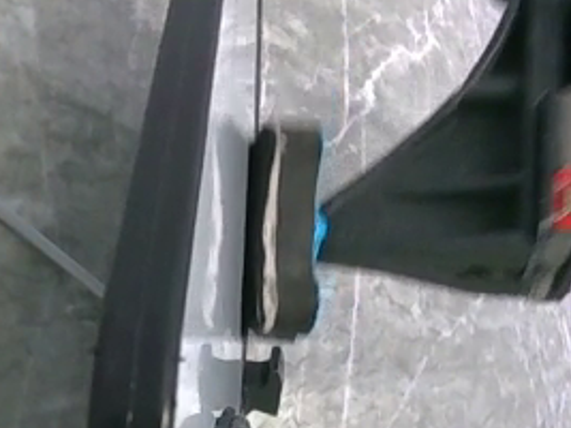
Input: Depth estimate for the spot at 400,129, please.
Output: 572 mm.
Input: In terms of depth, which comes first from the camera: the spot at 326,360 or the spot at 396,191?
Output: The spot at 396,191.
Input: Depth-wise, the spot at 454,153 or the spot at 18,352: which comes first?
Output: The spot at 18,352.
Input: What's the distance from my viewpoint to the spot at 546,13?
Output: 313 mm.
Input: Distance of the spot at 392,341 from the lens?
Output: 488 mm.
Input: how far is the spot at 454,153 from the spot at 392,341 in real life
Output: 203 mm.
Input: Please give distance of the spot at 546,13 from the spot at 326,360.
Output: 194 mm.
